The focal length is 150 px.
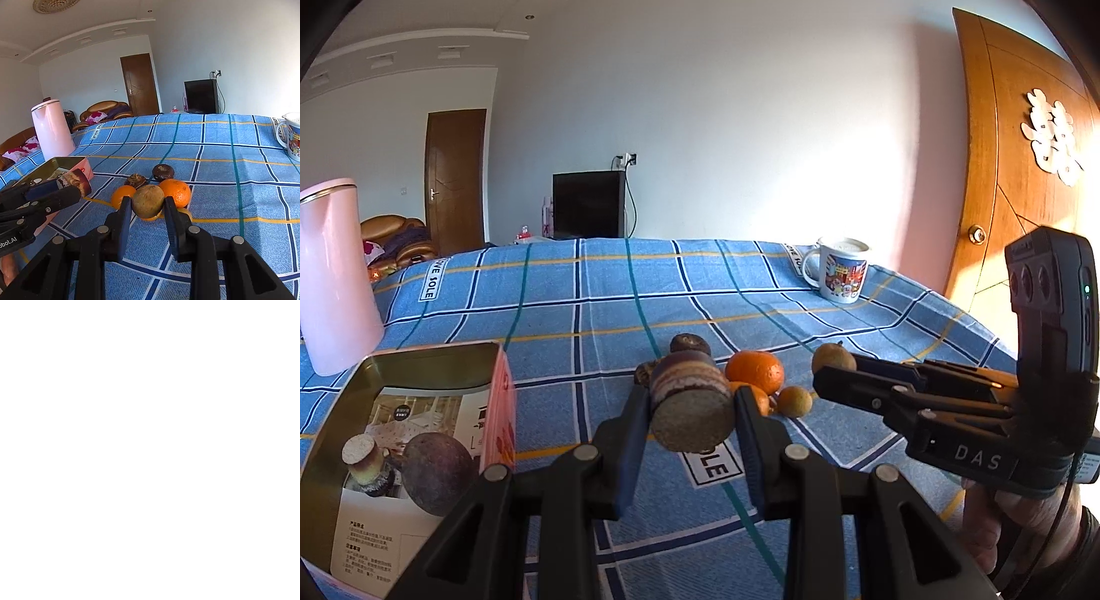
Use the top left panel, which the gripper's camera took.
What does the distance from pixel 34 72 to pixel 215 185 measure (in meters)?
5.154

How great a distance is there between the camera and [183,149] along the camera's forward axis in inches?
14.36

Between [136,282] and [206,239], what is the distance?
0.326ft

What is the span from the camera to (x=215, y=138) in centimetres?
36.6

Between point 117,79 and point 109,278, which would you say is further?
point 117,79

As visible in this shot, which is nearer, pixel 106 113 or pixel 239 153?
pixel 239 153

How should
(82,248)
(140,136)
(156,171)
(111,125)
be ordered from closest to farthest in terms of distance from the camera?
(82,248) < (156,171) < (140,136) < (111,125)

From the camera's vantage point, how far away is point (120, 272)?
114mm

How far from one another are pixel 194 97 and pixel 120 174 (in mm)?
1912

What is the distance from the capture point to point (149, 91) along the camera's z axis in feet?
14.334

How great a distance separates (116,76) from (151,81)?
104.5 cm

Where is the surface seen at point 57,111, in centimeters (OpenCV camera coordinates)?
(-32.8, -14.6, 44.6)

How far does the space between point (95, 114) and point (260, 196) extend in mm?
3802

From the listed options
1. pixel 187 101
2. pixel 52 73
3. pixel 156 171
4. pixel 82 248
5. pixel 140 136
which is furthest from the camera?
pixel 52 73

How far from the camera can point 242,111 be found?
1256 mm

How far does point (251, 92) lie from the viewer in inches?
41.99

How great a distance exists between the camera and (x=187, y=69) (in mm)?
2168

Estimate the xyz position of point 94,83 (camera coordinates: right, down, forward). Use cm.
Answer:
(-159.3, -197.5, 387.0)

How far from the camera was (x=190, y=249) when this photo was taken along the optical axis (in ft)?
0.209

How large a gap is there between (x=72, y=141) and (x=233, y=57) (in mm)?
1564

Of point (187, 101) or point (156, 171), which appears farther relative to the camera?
point (187, 101)

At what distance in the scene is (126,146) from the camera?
1.442ft

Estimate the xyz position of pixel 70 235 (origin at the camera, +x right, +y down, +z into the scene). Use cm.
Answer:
(-11.2, 11.8, 16.2)
